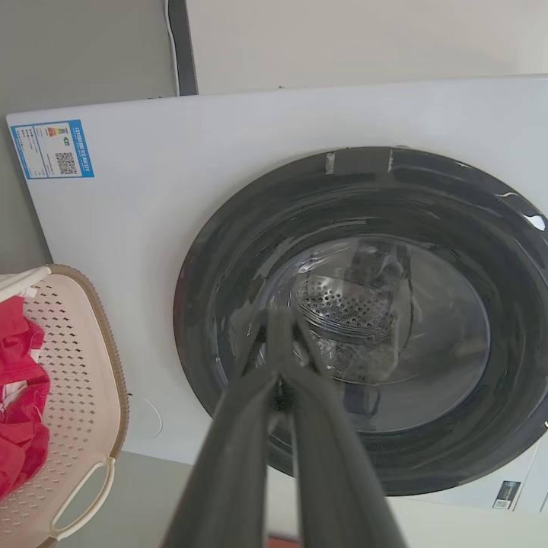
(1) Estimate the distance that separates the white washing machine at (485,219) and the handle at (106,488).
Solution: 549 millimetres
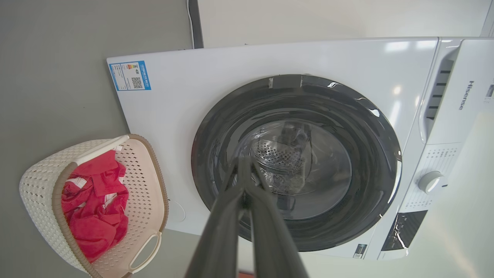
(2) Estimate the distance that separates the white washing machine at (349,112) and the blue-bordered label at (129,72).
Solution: 498 millimetres
